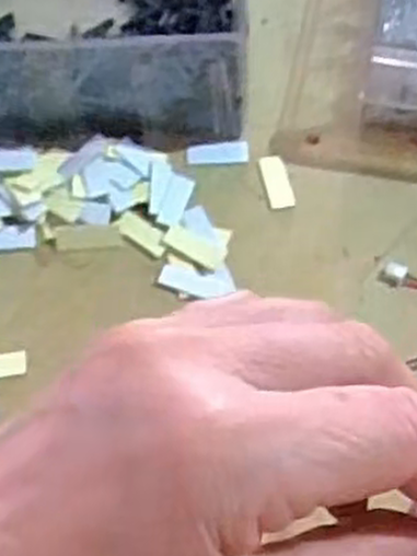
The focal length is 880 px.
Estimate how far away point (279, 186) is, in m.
0.392
